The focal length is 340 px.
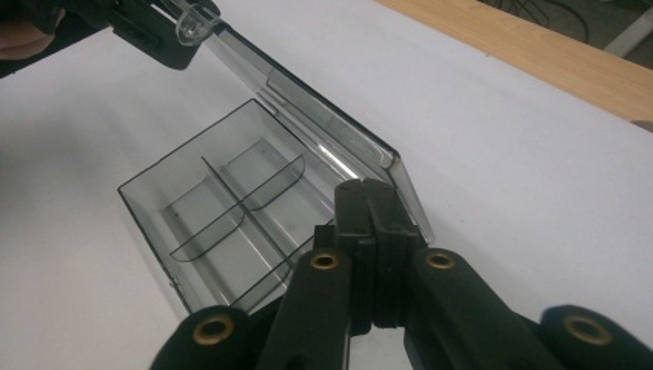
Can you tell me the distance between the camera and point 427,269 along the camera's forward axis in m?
0.07

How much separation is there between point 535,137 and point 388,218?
249 mm

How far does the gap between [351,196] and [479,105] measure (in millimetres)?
245

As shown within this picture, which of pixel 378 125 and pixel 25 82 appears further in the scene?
pixel 25 82

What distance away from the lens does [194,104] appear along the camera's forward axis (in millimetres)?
345

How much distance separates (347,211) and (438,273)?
30 mm

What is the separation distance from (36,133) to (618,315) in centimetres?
52.2

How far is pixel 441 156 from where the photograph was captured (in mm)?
275

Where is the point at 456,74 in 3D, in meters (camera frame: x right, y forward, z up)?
(0.125, 0.320, 0.105)

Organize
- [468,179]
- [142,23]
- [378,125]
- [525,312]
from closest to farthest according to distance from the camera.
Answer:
[142,23] → [525,312] → [468,179] → [378,125]

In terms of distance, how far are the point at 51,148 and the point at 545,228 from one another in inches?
17.65

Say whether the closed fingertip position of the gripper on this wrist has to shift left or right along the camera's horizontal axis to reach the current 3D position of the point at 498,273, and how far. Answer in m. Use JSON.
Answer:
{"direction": "right", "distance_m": 0.106}

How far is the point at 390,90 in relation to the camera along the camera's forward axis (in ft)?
1.05

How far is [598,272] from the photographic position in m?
0.21

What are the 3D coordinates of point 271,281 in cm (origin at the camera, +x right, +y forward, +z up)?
(-3.8, 23.4, -6.8)

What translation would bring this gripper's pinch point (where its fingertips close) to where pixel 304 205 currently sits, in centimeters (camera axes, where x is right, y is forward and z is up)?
(-2.6, 15.2, -1.0)

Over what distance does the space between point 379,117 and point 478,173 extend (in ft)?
0.32

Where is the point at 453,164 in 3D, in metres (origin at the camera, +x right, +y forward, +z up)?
(0.103, 0.270, 0.017)

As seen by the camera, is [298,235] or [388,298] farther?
[298,235]

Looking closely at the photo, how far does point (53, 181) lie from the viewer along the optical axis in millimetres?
313

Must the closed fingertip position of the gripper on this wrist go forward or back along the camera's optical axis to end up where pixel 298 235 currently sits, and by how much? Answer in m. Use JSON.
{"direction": "forward", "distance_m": 0.139}

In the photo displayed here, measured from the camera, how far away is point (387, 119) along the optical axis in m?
0.30

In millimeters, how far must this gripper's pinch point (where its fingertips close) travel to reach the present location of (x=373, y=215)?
26

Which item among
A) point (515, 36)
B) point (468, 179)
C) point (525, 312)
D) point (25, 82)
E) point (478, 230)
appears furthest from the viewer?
point (25, 82)

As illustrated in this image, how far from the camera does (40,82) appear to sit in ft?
1.30

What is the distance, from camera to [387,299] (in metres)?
0.08

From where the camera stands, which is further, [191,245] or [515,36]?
[515,36]
